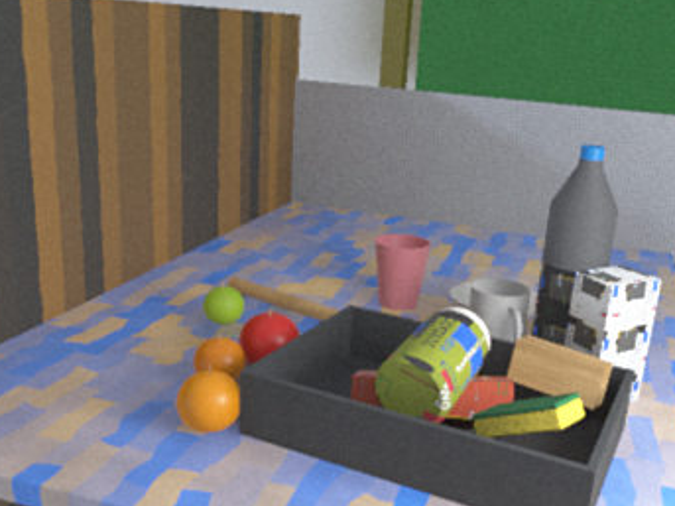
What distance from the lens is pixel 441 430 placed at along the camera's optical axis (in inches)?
29.25

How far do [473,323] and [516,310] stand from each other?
0.587 ft

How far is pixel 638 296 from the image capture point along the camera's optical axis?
0.933 metres

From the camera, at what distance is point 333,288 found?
1361mm

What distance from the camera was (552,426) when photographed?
74.1cm

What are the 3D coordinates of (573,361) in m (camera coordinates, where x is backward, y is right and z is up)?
(-0.856, 0.264, -0.121)

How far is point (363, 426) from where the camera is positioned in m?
0.785

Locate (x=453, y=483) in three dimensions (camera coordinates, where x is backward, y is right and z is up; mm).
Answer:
(-750, 114, -225)

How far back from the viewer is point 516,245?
67.32 inches

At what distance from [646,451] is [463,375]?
241 millimetres

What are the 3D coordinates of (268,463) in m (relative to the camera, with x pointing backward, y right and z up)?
(-0.809, -0.071, -0.219)

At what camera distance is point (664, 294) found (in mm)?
1428

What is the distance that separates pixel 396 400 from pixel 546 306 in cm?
31.5

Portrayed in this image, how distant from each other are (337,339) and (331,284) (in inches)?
13.96

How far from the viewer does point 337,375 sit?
1.017m

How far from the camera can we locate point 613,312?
0.919 meters
